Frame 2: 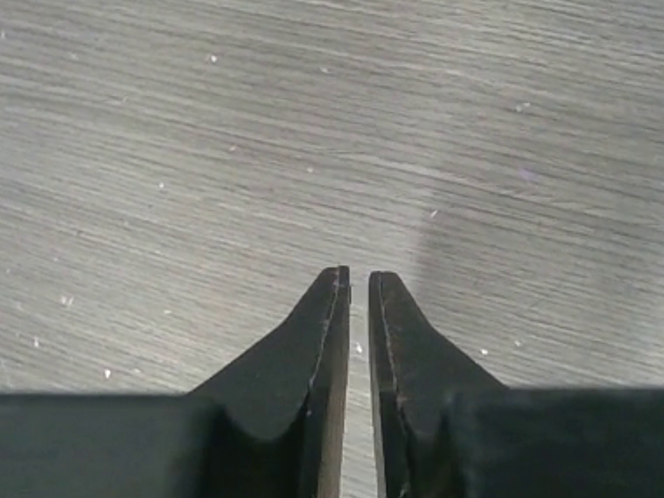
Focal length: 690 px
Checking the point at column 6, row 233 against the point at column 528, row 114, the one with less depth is the point at column 528, row 114.
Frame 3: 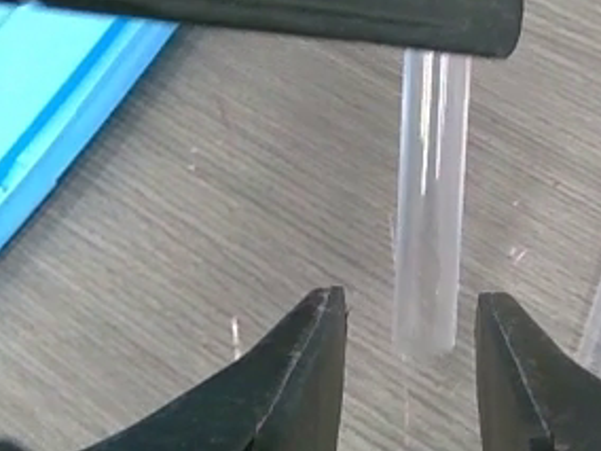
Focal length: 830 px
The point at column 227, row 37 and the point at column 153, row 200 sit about 3 inches from each other.
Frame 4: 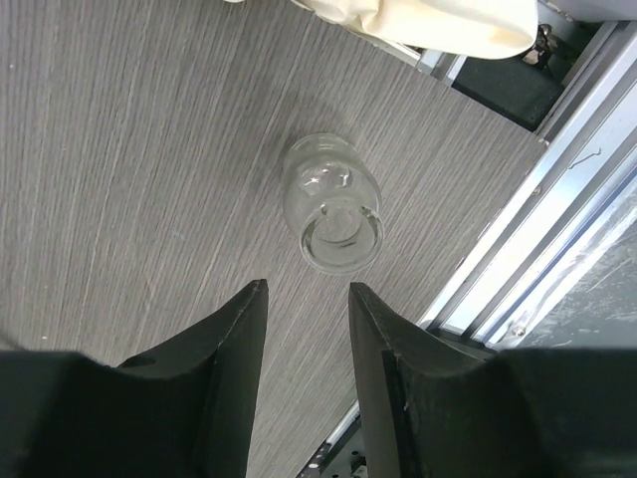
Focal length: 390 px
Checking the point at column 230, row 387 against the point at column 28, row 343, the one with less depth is the point at column 230, row 387.
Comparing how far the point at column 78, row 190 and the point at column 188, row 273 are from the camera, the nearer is the point at column 78, row 190.
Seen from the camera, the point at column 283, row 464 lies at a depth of 15 inches.
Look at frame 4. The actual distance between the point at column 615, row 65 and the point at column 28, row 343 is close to 16 inches.
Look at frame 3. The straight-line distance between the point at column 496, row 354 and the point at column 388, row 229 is 7 inches.
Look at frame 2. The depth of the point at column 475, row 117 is 9 inches.
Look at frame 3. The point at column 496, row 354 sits 4 inches from the camera.
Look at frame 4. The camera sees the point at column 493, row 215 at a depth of 10 inches.
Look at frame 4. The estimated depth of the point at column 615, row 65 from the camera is 8 inches.
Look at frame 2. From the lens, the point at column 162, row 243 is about 11 inches away.
